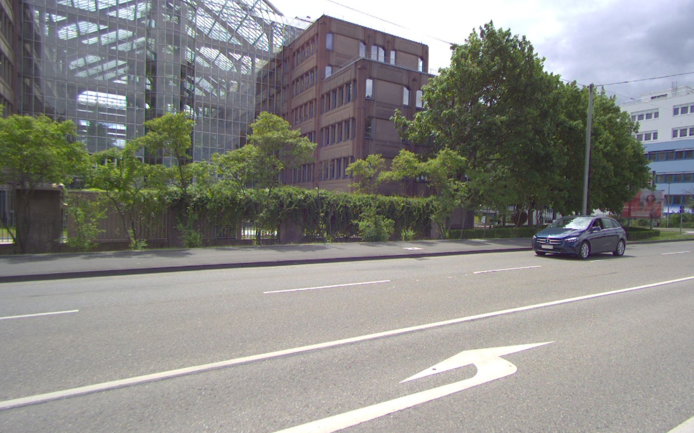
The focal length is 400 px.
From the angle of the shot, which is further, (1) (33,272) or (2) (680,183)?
(2) (680,183)

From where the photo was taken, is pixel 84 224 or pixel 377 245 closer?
pixel 84 224

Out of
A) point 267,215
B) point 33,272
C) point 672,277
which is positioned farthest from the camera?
point 267,215

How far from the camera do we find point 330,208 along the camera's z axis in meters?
16.6

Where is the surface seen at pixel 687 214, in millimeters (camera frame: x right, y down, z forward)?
(49775, -314, 59384)

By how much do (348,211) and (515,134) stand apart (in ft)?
35.2

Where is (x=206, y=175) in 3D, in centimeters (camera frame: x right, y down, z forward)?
(-510, -145, 1427)

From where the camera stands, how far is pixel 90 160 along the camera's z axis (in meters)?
11.7

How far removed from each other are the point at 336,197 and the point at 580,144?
61.4ft

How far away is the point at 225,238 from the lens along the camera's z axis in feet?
54.5

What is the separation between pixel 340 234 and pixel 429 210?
5511 mm

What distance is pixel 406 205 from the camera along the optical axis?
2161cm

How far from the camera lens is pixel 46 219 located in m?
13.2

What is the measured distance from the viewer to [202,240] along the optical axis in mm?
16128

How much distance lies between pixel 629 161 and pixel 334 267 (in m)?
33.8

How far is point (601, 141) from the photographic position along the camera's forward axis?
105 feet

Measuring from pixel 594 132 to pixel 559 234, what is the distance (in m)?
17.3

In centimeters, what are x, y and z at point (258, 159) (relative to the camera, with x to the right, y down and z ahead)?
(-344, -212, 1532)

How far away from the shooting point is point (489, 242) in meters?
17.6

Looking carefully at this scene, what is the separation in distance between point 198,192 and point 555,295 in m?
13.1

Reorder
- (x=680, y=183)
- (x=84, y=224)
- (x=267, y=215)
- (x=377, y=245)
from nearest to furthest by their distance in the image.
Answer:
(x=84, y=224) → (x=377, y=245) → (x=267, y=215) → (x=680, y=183)

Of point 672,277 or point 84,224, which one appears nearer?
point 672,277

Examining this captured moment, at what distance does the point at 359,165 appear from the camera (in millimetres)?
17365
